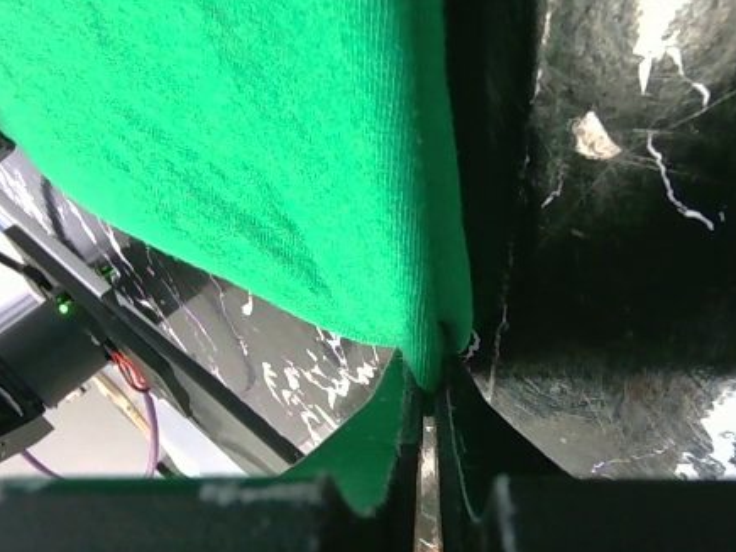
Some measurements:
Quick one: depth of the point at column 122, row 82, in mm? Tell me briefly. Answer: In camera coordinates, the point at column 122, row 82 has a depth of 145 mm.
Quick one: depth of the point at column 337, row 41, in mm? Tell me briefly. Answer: In camera coordinates, the point at column 337, row 41 has a depth of 86 mm.
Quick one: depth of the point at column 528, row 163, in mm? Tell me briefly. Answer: In camera coordinates, the point at column 528, row 163 has a depth of 92 mm.
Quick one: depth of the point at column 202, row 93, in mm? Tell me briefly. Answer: In camera coordinates, the point at column 202, row 93 has a depth of 125 mm.
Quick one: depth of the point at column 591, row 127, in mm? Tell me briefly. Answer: In camera coordinates, the point at column 591, row 127 has a depth of 80 mm.
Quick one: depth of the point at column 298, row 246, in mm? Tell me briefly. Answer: In camera coordinates, the point at column 298, row 246 has a depth of 139 mm.
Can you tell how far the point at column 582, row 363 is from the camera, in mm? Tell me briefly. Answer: From the viewpoint of this photo, the point at column 582, row 363 is 114 mm away.
